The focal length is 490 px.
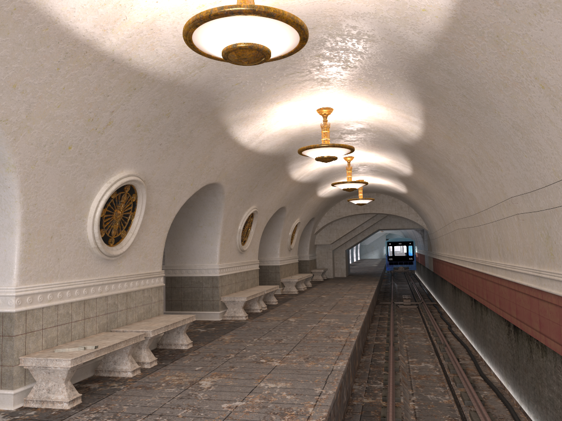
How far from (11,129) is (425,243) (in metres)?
25.6

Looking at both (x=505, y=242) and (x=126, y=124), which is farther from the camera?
(x=505, y=242)

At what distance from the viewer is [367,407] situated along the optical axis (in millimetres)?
7840

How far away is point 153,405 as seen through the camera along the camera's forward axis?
494 centimetres

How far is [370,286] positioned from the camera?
61.0 ft

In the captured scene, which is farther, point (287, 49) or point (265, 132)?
point (265, 132)

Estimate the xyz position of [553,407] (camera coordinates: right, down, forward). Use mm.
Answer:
(3424, 2479, 6115)

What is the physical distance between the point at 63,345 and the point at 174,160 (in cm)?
308

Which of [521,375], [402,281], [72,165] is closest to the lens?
[72,165]

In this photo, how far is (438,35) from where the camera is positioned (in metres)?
4.66

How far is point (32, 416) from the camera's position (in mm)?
4673

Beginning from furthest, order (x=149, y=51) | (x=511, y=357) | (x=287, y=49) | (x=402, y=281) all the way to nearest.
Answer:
1. (x=402, y=281)
2. (x=511, y=357)
3. (x=149, y=51)
4. (x=287, y=49)

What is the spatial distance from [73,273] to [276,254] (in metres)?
11.1

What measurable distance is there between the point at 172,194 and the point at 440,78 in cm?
453

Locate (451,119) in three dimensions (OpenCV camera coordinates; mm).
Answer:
(2362, -1255, 6726)

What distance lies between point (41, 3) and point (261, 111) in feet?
14.8

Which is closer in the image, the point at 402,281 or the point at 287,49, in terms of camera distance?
the point at 287,49

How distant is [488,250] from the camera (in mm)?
9186

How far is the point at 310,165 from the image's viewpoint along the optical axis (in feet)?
43.7

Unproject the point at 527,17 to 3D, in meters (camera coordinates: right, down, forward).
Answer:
(1.74, -1.37, 3.45)

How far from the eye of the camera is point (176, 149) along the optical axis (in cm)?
729

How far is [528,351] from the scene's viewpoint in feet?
23.6

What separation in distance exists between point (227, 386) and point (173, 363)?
1.50 metres
